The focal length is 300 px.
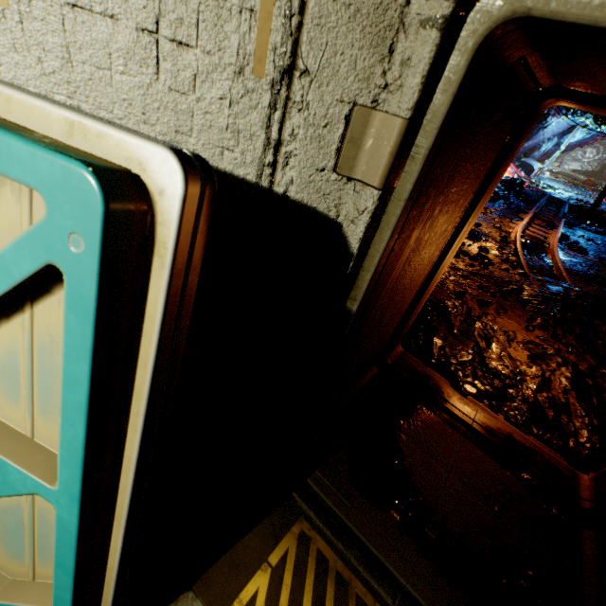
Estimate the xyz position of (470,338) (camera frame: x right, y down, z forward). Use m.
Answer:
(2.01, 0.43, 3.65)

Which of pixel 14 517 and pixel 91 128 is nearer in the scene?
pixel 91 128

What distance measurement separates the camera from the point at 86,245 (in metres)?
0.55

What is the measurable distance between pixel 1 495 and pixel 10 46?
1.28 m

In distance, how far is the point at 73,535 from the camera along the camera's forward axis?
2.85ft

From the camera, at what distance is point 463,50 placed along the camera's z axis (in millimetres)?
775

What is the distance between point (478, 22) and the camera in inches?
29.1

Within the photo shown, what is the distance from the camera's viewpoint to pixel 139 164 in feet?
1.94

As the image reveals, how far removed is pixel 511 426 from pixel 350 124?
3132 mm

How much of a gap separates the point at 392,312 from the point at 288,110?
66.0 inches

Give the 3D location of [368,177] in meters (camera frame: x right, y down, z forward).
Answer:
(0.20, -0.39, 0.93)

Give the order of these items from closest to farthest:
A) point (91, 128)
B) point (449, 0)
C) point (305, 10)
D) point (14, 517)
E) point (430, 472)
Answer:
point (91, 128) < point (449, 0) < point (305, 10) < point (14, 517) < point (430, 472)

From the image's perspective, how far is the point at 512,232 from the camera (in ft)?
26.1

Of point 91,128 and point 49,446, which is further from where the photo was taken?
point 49,446

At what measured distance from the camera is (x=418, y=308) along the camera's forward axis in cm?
286

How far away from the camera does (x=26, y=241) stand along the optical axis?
0.59 meters

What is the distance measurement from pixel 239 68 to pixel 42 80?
0.56 meters

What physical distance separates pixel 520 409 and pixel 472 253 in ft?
12.6

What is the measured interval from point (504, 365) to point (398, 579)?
253cm

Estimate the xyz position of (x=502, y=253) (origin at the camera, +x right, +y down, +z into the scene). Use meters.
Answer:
(4.26, -1.06, 6.47)

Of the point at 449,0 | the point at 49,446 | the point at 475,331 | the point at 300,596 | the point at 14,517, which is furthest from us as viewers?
the point at 475,331

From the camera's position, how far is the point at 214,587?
1.59m
